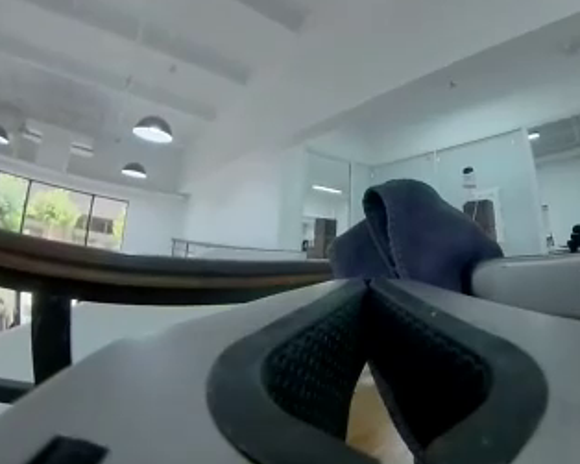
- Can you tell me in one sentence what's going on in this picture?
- A robot gripper with black textured fingers reaches across a pale surface to a bunched-up dark navy cloth, in a bright white room with hanging lamps and large windows.
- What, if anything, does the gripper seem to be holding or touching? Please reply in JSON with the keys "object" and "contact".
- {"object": "dark navy fabric item", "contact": "appears to be at the fingertips, but whether it is gripped is unclear"}
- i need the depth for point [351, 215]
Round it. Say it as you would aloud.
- five hundred fifty-two centimetres
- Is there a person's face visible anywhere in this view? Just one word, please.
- No
